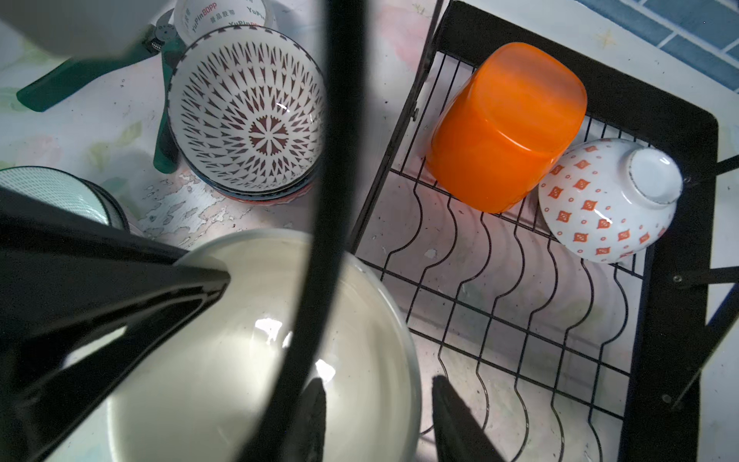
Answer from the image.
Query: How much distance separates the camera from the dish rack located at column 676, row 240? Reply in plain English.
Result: Around 24.4 centimetres.
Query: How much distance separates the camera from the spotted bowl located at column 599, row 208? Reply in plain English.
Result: Around 22.2 centimetres.
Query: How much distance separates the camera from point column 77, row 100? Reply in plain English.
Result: Around 27.0 centimetres.
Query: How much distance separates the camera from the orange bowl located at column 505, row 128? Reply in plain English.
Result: Around 18.7 centimetres.
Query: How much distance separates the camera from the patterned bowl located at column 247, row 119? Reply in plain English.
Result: Around 23.0 centimetres.
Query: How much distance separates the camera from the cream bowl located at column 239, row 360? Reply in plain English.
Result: Around 13.4 centimetres.
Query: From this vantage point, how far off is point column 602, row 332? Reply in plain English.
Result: 25.1 centimetres or so.
